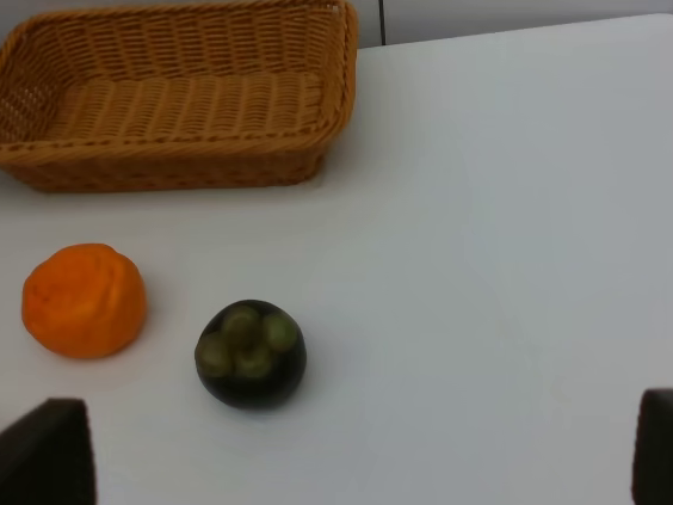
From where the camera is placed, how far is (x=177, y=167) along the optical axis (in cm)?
50.5

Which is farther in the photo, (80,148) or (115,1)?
(115,1)

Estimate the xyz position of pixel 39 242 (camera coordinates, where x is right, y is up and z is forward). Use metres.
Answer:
(-0.209, 0.007, 0.519)

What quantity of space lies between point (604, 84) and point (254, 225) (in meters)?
0.308

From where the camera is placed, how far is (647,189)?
50.7cm

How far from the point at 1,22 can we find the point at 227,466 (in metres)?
0.494

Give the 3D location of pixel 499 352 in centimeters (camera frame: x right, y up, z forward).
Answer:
(9.6, -5.9, 42.8)

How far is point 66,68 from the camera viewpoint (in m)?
0.651

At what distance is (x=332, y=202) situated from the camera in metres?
0.524

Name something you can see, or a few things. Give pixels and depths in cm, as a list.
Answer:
- mangosteen (252, 355): 38.7 cm

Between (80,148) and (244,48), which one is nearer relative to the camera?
(80,148)

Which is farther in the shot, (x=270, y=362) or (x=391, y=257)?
(x=391, y=257)

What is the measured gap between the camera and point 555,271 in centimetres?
46.5

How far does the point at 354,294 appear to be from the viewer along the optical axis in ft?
1.533

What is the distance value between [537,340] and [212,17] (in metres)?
0.384

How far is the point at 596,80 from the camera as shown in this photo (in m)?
0.593

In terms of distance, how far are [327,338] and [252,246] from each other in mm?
95

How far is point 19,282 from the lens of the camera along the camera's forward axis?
1.626ft
